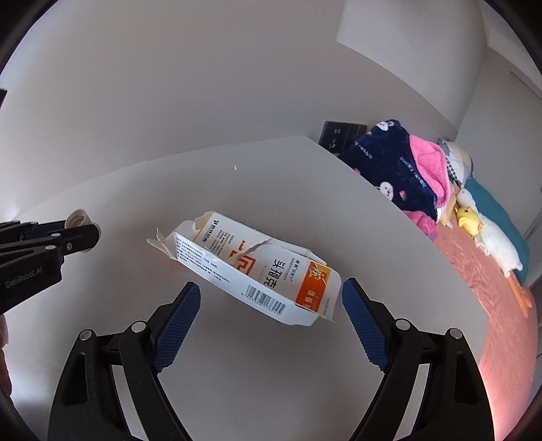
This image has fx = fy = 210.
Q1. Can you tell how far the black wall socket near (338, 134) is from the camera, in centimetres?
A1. 44.1 centimetres

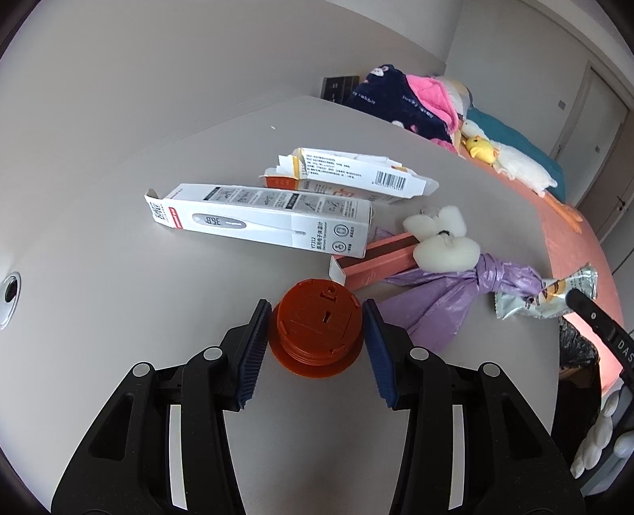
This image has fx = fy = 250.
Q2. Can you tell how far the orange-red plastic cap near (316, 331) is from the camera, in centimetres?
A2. 9.3 centimetres

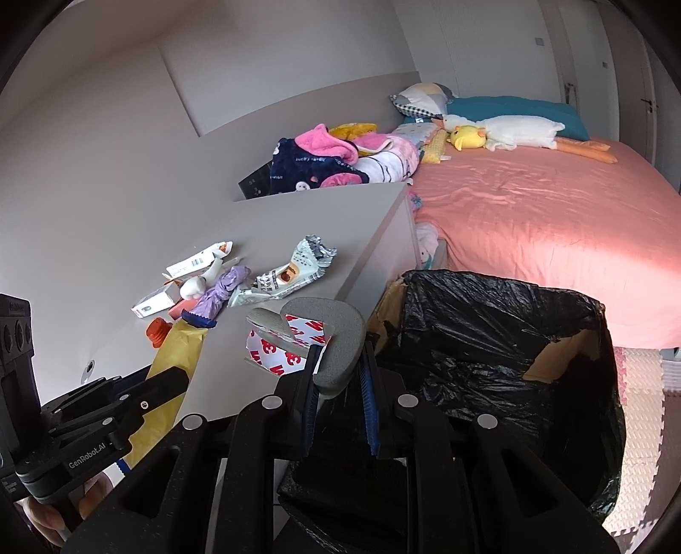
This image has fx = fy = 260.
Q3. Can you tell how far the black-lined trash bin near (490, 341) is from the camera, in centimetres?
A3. 36.8 centimetres

